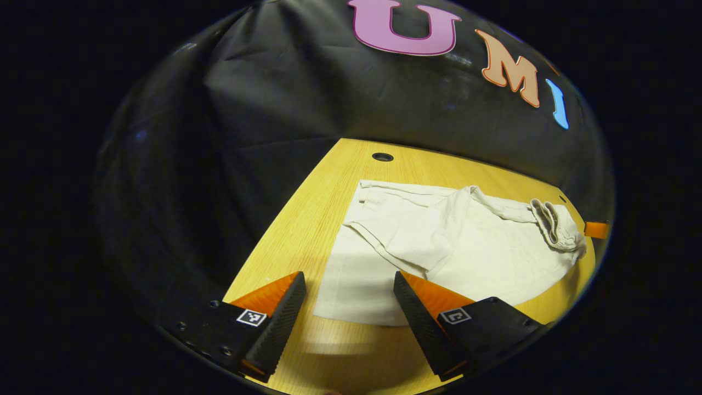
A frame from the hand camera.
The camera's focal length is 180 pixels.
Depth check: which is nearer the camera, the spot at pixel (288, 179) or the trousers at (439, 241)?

The trousers at (439, 241).

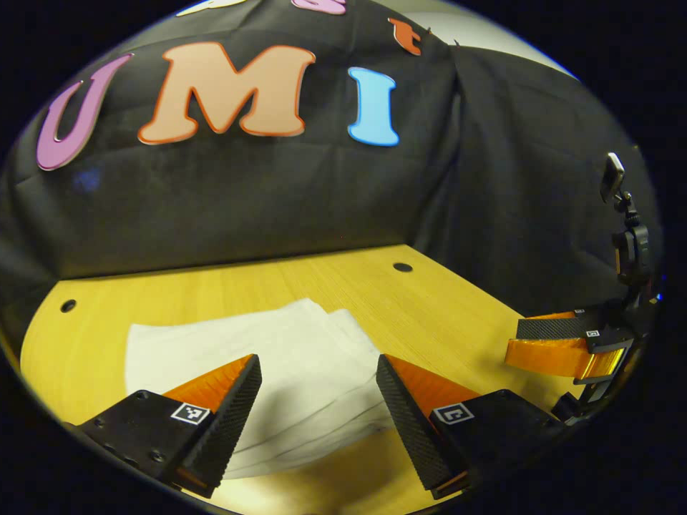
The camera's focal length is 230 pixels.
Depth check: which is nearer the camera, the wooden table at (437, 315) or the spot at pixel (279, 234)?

The wooden table at (437, 315).

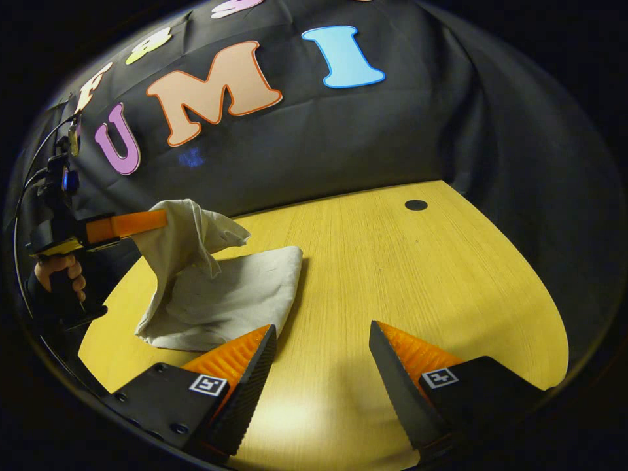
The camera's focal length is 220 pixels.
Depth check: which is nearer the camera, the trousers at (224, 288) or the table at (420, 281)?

The table.

